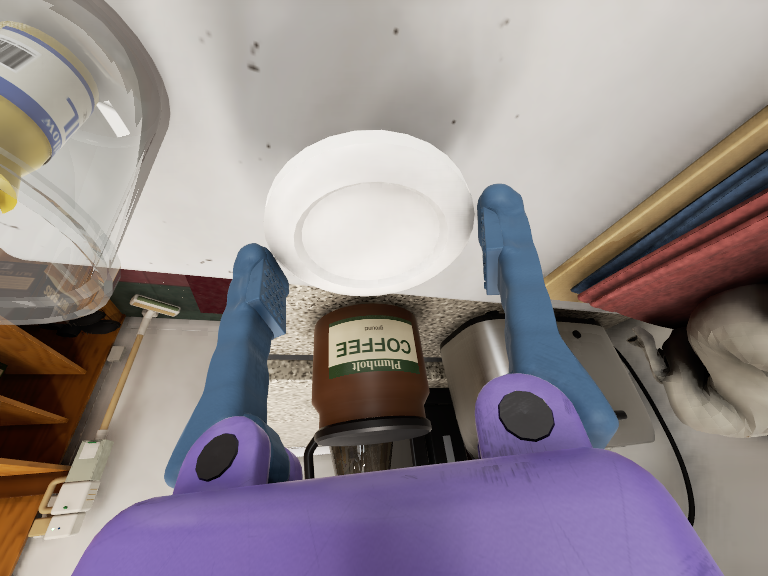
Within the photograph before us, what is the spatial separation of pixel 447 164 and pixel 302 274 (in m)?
0.082

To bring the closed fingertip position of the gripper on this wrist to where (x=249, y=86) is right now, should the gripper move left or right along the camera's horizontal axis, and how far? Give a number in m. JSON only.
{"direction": "left", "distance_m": 0.053}

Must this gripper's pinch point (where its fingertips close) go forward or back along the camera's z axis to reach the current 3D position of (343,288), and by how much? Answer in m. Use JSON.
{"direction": "forward", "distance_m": 0.019}

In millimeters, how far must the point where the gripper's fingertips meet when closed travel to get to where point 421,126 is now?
65

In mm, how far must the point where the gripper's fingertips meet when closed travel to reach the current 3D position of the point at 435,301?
274

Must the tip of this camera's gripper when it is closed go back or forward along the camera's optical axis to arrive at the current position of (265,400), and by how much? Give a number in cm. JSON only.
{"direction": "back", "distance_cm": 4.3}

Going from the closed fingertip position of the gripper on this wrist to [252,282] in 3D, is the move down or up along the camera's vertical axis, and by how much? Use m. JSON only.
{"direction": "down", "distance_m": 0.019}

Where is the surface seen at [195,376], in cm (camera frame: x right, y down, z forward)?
(-122.0, 57.3, 186.5)

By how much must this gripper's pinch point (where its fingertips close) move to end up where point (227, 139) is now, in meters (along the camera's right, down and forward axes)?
(-0.071, -0.051, 0.006)

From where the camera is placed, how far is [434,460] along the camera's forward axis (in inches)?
21.16

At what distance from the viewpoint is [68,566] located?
51.31 inches

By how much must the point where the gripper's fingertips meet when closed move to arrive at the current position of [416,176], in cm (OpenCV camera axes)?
(1.6, -1.7, -3.4)

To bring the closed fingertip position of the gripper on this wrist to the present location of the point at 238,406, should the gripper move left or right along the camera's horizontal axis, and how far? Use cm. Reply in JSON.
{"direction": "left", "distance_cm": 3.4}

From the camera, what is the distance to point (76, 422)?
5.063 ft

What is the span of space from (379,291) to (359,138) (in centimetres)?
8.3

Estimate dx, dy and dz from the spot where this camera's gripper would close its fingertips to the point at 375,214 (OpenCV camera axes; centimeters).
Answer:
(0.1, -0.9, -1.8)

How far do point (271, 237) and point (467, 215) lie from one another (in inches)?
3.19

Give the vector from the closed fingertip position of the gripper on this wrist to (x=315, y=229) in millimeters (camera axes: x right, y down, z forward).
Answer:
(-24, -3, -14)

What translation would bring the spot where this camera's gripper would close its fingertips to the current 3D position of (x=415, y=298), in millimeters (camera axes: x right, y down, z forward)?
(46, 35, 249)

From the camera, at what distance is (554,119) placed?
0.147 metres
